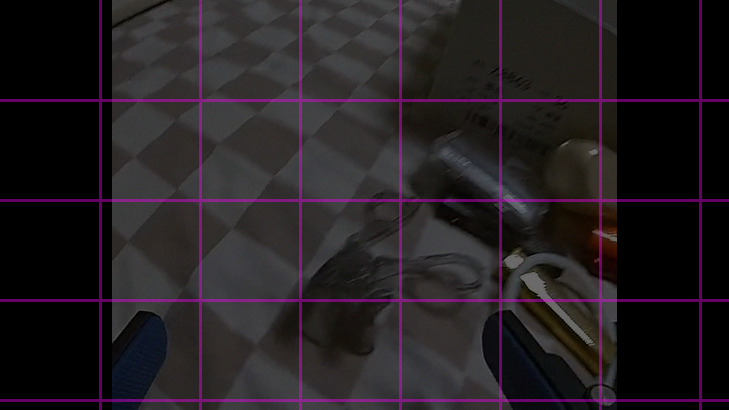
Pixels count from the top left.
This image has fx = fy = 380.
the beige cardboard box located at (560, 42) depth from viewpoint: 18.7 centimetres
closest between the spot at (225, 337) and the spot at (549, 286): The spot at (225, 337)
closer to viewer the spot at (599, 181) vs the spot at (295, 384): The spot at (295, 384)
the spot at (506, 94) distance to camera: 22.4 centimetres
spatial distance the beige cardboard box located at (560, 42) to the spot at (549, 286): 13.7 centimetres
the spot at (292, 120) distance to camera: 22.5 centimetres
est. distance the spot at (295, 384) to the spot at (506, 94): 20.3 centimetres
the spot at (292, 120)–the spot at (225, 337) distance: 13.9 centimetres
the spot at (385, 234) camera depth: 18.1 centimetres
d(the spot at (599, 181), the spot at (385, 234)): 12.5 centimetres
